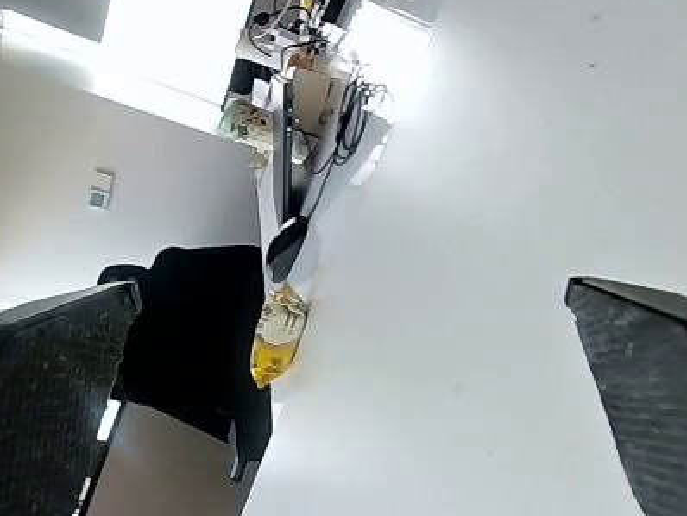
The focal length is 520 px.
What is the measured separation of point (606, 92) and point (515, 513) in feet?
0.542

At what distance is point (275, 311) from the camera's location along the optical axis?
0.573 meters

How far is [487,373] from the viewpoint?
0.752 ft

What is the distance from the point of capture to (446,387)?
10.08 inches

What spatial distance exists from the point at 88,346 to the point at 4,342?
0.062 feet

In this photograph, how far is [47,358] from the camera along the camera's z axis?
0.235ft

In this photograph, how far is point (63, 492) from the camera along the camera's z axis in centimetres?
7.3

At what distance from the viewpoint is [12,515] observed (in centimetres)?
6.3

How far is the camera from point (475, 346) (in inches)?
9.60

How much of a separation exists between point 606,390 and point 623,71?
165mm

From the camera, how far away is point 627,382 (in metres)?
0.082

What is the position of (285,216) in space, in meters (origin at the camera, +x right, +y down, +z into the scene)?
(-0.089, -0.064, 0.805)

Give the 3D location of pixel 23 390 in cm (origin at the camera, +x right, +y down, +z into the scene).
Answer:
(-4.1, 1.7, 6.6)

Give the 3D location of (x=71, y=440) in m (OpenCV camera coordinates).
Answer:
(-0.040, 0.027, 0.077)

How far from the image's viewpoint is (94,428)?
83mm

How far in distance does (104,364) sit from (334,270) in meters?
0.432
